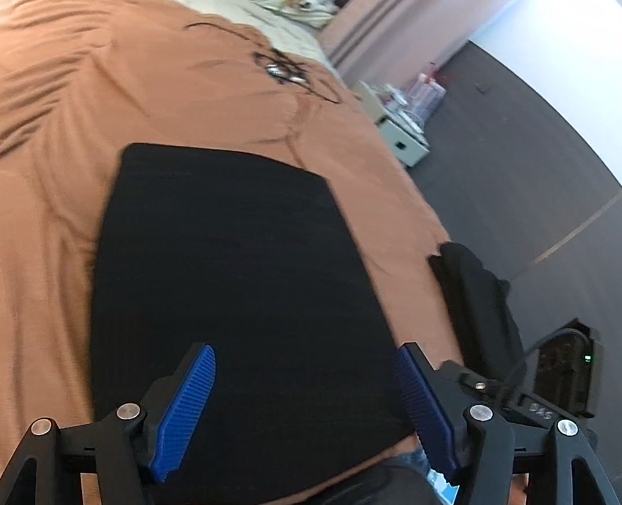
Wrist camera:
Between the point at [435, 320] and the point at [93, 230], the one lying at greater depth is the point at [435, 320].
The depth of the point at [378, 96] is 58.0 in.
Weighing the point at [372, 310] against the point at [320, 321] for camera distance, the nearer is the point at [320, 321].
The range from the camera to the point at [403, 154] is 62.9 in.
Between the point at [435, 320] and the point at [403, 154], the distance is 51.8 in.
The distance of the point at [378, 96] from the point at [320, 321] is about 59.9 in.
